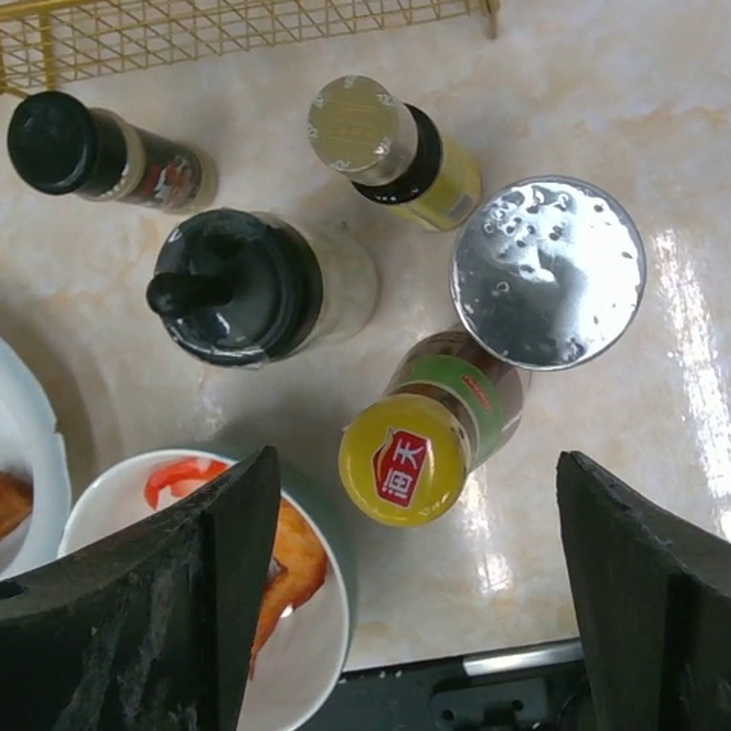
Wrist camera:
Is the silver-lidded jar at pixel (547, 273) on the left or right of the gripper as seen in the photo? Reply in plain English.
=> I'm going with right.
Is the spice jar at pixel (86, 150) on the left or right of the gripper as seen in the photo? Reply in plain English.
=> I'm going with left.
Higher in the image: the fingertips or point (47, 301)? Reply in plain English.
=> Point (47, 301) is higher in the image.
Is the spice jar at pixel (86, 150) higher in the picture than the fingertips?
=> Yes.
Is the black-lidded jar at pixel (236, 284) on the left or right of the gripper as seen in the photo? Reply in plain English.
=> I'm going with left.
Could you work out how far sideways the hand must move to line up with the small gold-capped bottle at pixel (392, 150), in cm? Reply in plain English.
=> It's 0.8cm to the left.
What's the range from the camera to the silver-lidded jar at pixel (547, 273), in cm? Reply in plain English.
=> Maybe 19.1cm.
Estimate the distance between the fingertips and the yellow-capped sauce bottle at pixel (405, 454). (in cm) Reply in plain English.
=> About 1.5cm.
